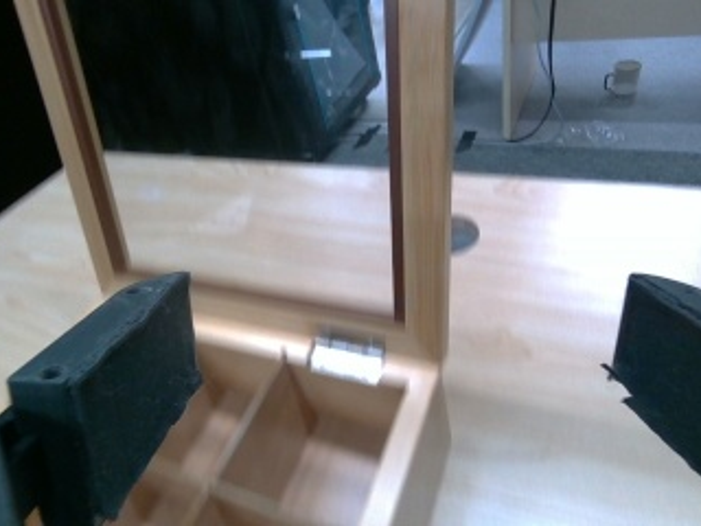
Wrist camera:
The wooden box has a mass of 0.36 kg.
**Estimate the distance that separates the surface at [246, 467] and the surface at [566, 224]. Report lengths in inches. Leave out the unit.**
11.3

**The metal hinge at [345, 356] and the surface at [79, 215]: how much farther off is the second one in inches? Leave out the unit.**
2.4

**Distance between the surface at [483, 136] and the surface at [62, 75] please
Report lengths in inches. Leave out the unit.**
64.6

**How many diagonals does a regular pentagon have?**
A regular pentagon has five diagonals.

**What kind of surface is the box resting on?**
A light wood-look tabletop

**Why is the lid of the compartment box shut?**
The lid isn't shut; it is standing open.

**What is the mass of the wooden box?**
0.36 kg

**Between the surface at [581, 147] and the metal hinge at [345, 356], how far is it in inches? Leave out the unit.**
62.0

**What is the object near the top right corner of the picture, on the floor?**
It looks like a white mug with a dark handle.

